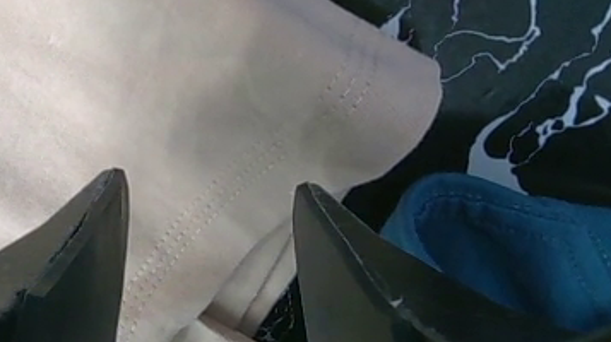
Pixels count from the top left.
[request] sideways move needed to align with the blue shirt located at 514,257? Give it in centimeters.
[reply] Right: 7.4 centimeters
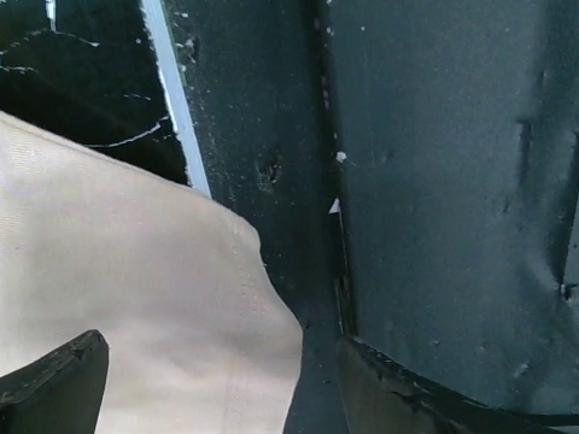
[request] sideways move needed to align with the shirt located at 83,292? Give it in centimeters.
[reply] Left: 4.9 centimeters
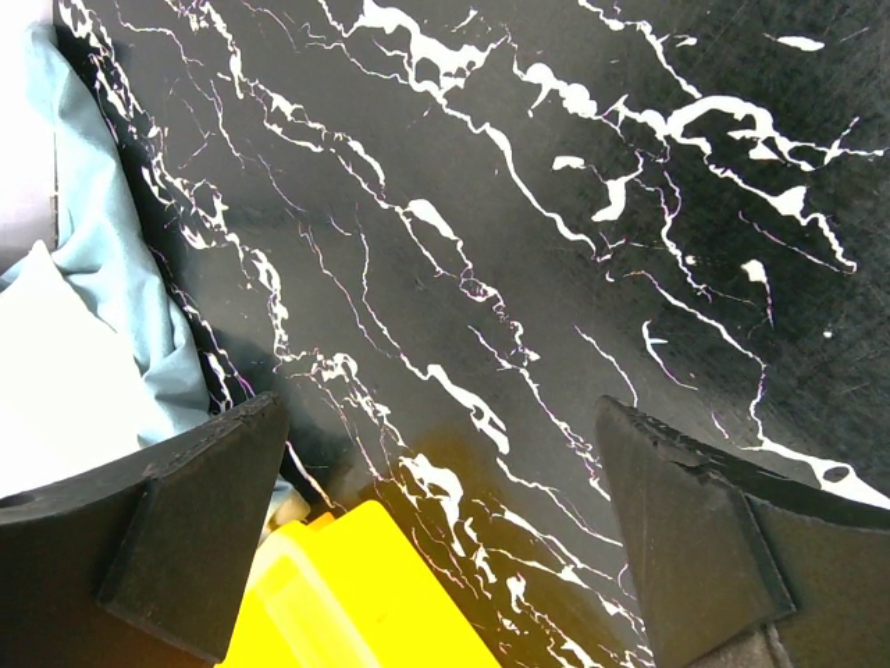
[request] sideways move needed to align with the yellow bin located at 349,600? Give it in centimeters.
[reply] Left: 4.3 centimeters
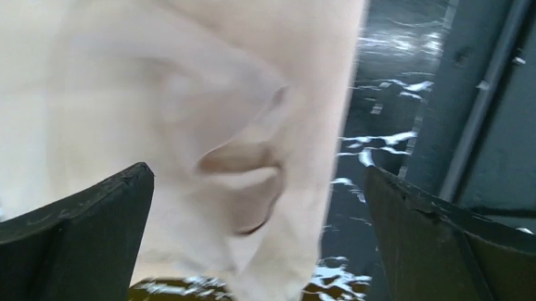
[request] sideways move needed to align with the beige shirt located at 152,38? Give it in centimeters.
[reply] Left: 6.1 centimeters
